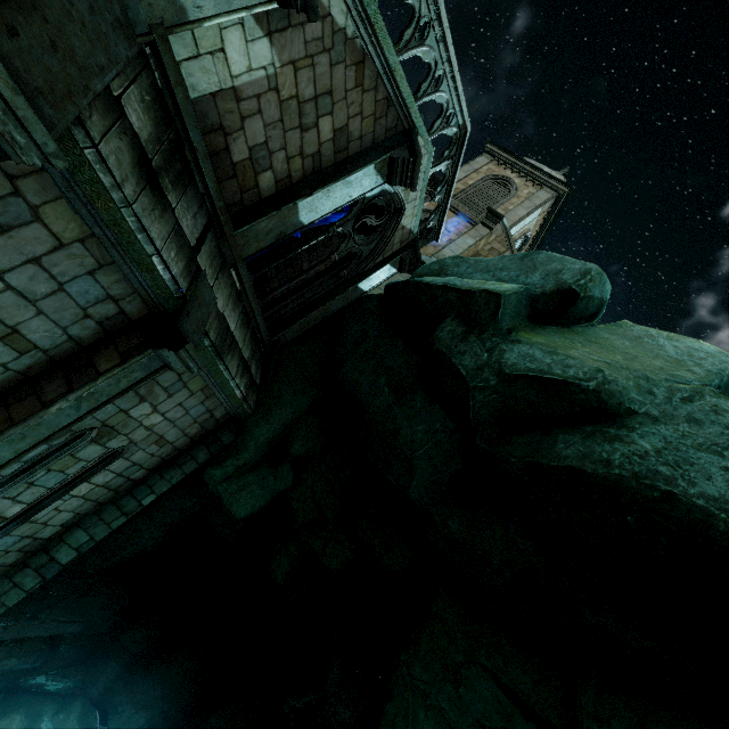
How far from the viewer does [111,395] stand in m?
4.92

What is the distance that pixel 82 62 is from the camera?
302 centimetres

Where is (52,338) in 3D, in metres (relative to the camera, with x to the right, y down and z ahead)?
(-3.79, -0.31, 4.43)

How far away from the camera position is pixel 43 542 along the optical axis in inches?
274

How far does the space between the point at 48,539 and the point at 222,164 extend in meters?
7.61

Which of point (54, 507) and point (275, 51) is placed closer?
point (275, 51)

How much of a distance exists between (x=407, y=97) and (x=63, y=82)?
5.76m

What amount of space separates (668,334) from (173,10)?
8314 mm

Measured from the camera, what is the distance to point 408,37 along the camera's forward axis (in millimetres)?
6105

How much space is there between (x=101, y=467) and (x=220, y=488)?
8.37ft

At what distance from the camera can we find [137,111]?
12.1 feet

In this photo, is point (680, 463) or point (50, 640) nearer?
point (680, 463)

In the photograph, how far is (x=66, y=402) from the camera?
446 centimetres

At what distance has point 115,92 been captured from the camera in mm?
3414

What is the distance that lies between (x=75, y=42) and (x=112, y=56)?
0.43m

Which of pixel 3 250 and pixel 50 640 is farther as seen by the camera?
pixel 50 640

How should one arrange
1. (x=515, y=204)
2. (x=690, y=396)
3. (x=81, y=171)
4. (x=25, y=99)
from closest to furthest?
1. (x=25, y=99)
2. (x=81, y=171)
3. (x=690, y=396)
4. (x=515, y=204)

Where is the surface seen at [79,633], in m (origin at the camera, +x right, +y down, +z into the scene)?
(-9.22, 8.71, 11.78)

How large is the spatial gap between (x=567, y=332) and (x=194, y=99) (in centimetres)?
663

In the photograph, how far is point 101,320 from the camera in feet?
15.5

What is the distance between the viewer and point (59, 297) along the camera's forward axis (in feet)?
13.6

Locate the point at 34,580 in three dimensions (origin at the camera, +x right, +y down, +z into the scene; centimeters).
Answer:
(-634, 415, 700)

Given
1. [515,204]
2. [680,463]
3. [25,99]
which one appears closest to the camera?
[25,99]
